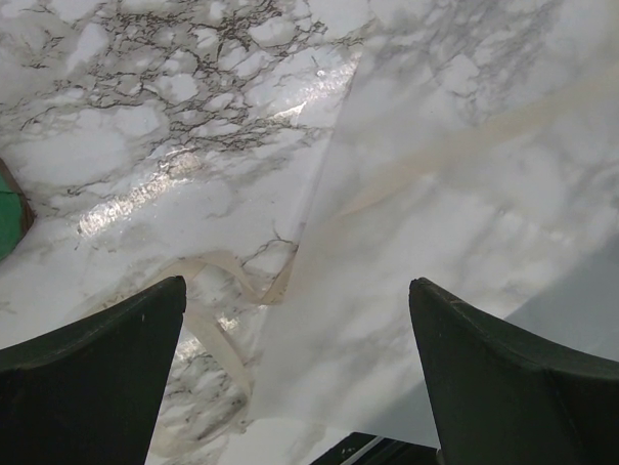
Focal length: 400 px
Would you say point (139, 185) sits under 50 cm away from the camera? -> Yes
Would you say point (564, 225) sits under 70 cm away from the camera? -> Yes
Would you say point (426, 126) sits under 20 cm away from the camera? -> No
Would you say point (489, 293) sits under 80 cm away from the camera? -> Yes
Would you say point (463, 84) sits under 30 cm away from the camera? -> No
